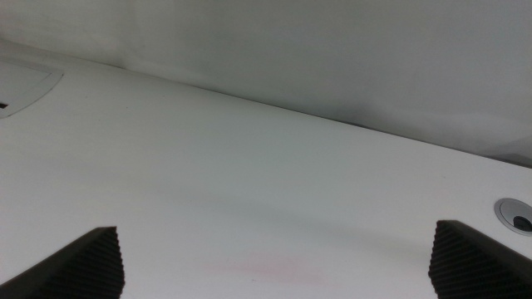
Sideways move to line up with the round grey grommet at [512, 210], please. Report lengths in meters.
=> right: 0.287
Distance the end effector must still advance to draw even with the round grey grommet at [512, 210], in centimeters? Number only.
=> 29.9
